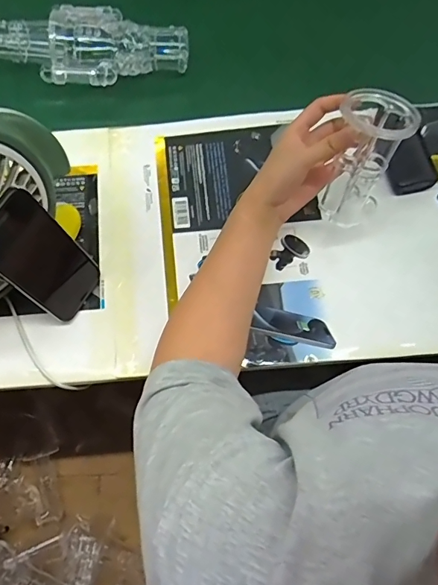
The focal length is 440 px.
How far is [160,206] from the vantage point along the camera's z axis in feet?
1.832

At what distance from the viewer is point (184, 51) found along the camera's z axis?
617 millimetres

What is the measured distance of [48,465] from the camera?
2.648ft

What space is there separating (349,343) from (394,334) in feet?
0.170

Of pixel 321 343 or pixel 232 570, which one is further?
pixel 321 343

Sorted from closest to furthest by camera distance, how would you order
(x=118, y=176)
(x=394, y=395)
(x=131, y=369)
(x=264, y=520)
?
(x=264, y=520) → (x=394, y=395) → (x=131, y=369) → (x=118, y=176)

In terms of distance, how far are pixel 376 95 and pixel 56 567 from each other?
2.670 feet

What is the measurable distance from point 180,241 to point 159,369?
0.186 m

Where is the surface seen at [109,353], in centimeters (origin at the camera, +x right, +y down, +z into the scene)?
(-12.2, 6.9, 48.5)

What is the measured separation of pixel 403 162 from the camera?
56.1 centimetres

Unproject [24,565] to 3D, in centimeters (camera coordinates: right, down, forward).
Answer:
(-32.2, 45.1, 68.6)

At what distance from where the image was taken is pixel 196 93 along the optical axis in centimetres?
96.2

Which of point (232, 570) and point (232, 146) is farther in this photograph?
point (232, 146)

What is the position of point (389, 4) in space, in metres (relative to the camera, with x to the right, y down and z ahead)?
(0.285, -0.484, 0.798)

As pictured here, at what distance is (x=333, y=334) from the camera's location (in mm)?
507

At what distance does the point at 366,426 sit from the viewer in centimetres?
27.9

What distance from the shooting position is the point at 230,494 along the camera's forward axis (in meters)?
0.220

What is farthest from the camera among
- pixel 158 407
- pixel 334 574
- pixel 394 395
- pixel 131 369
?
pixel 131 369

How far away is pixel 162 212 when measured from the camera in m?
0.555

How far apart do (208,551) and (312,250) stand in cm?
39.8

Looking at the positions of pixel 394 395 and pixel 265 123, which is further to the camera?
pixel 265 123

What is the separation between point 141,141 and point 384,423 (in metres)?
0.468

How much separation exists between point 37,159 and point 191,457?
31.4 cm
